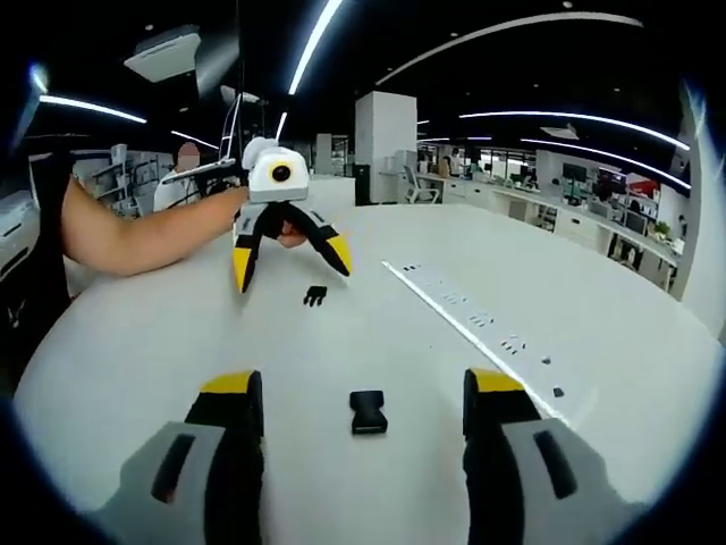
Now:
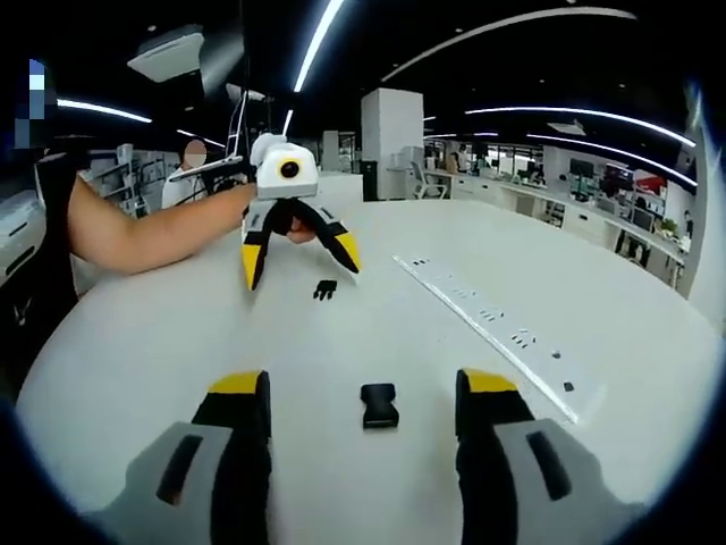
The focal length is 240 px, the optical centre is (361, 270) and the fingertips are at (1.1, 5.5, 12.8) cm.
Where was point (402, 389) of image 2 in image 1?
[391, 395]
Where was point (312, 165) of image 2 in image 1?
[303, 169]
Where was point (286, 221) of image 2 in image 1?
[277, 225]
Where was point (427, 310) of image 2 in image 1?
[417, 316]
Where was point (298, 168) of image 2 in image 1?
[290, 172]
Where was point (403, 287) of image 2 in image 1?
[393, 292]
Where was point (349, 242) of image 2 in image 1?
[341, 245]
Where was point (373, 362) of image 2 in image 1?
[363, 367]
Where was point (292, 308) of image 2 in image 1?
[282, 313]
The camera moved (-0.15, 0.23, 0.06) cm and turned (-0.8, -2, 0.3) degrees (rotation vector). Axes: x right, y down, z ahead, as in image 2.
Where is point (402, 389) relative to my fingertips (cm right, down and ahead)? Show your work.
Same point in image 1: (391, 395)
Lens distortion: small
With the camera's turn undone = (391, 395) rotated by (0.8, 2, -0.3) degrees = (400, 391)
Shift in x = 400 - 402 = -2 px, too small to triangulate
Depth ≈ 13.7 cm
Right of the camera ≈ 2.6 cm
Down from the camera ≈ 7.5 cm
Offset = (right, down, depth) - fingertips = (2.6, 7.5, 13.7) - (1.1, 5.5, 12.8) = (1.5, 2.0, 0.9) cm
Between the fingers? no
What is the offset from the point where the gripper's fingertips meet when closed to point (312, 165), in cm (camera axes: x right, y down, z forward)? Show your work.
Same point in image 1: (303, 169)
Lens distortion: small
With the camera's turn undone = (303, 169) rotated by (0.8, 2, -0.3) degrees = (311, 166)
Shift in x = 311 - 312 = -1 px, too small to triangulate
Depth ≈ 27.2 cm
Right of the camera ≈ -6.1 cm
Down from the camera ≈ -13.1 cm
Offset = (right, down, depth) - fingertips = (-6.1, -13.1, 27.2) - (1.1, 5.5, 12.8) = (-7.2, -18.6, 14.4) cm
Between the fingers? no
